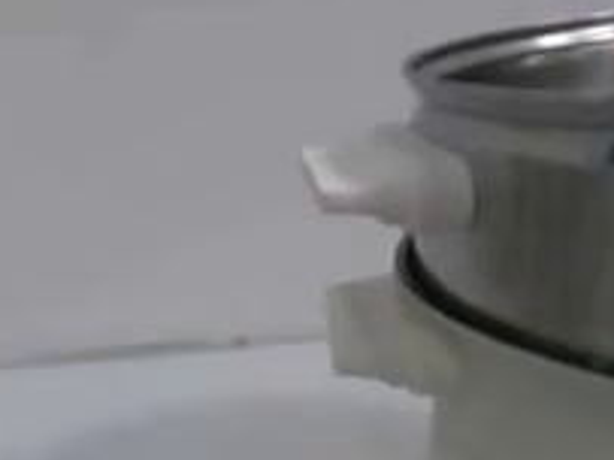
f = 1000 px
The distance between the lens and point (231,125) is 70.0 cm.
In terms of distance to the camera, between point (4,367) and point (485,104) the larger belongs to point (4,367).
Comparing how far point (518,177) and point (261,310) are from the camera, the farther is point (261,310).
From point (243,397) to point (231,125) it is 18.5 cm.
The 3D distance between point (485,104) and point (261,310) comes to 43.8 cm.
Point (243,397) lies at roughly 65.1 cm from the camera.
